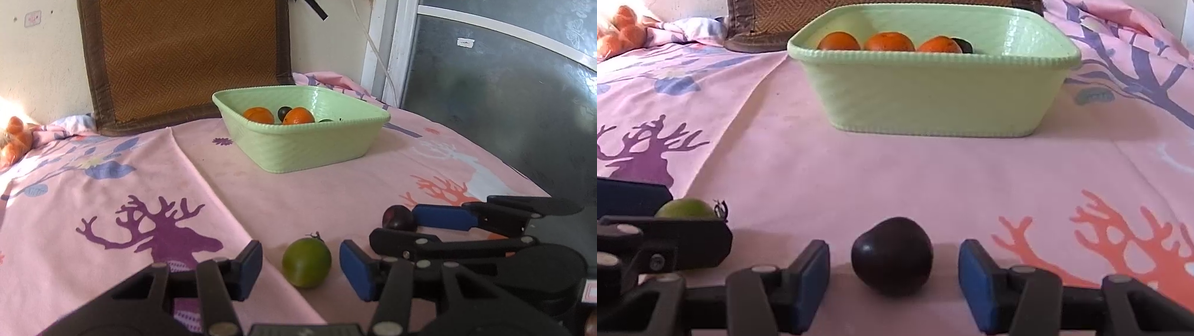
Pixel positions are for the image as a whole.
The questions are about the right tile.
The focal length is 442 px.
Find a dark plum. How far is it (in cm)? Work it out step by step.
Location: (892, 254)
Endpoints: (863, 281), (928, 236)
Apparent span = sqrt((928 - 863)**2 + (281 - 236)**2) = 79 px
Physical span ~ 2.6 cm
Distance from the camera = focal length * physical span / apparent span = 442 * 2.6 / 79 = 14.5 cm
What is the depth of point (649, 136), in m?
0.265
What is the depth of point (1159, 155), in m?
0.236
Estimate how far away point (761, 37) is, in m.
0.480
